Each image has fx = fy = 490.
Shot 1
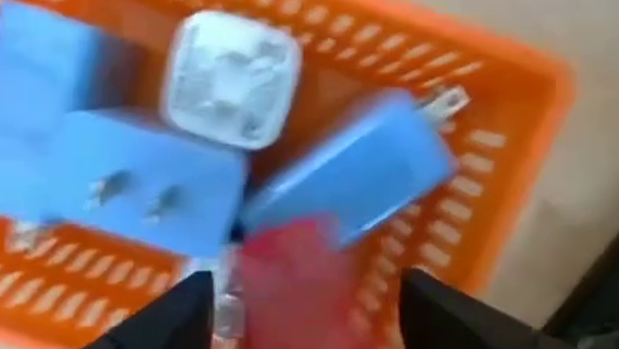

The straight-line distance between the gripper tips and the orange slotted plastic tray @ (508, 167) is 58 millimetres.
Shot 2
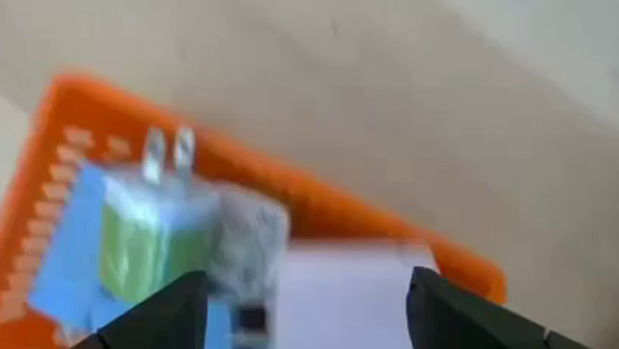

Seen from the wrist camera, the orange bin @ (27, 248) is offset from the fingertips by 92 millimetres to the left.
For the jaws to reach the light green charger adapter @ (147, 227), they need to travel 44 millimetres to the left, 2 millimetres up and 32 millimetres forward.
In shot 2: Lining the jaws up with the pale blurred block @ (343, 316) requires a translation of 10 millimetres to the right and 16 millimetres down.
